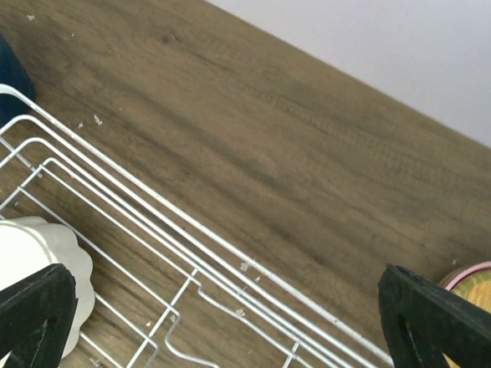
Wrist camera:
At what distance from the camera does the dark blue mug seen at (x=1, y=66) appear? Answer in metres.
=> 0.307 m
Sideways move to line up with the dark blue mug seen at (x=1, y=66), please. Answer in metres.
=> left: 0.215 m
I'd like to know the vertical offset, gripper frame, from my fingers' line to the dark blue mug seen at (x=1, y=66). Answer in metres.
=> up: 0.028 m
